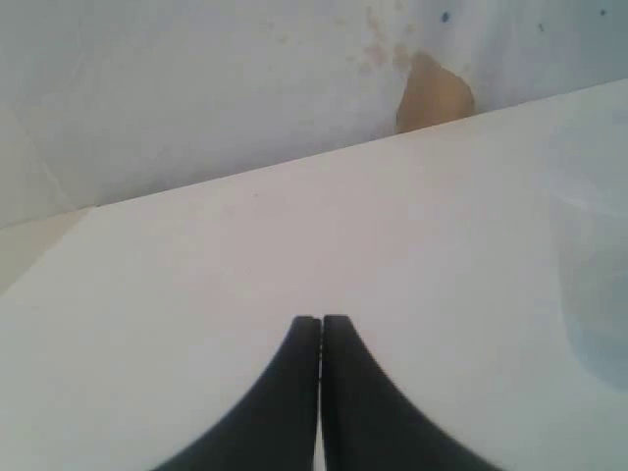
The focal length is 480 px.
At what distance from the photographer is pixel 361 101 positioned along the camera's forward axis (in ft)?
2.214

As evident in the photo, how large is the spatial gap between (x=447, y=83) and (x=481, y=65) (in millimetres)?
47

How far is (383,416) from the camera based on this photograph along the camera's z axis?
74 mm

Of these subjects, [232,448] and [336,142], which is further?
[336,142]

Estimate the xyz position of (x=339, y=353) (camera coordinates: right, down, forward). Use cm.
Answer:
(0.5, 2.7, 9.5)

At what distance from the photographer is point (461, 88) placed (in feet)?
2.166

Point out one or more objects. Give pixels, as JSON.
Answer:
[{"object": "frosted plastic cup", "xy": [599, 284]}]

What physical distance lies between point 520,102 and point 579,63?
82mm

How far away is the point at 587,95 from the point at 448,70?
173 mm

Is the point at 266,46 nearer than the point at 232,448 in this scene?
No

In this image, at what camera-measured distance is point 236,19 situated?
0.616 m

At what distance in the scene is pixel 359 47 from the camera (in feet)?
2.085

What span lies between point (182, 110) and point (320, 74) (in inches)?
7.89

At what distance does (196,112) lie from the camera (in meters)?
0.683

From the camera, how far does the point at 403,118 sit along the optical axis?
0.686 metres

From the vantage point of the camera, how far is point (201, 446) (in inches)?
2.54

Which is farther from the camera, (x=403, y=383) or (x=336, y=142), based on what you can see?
(x=336, y=142)

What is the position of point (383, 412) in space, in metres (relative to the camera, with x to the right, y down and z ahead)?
(0.011, 0.030, 0.075)
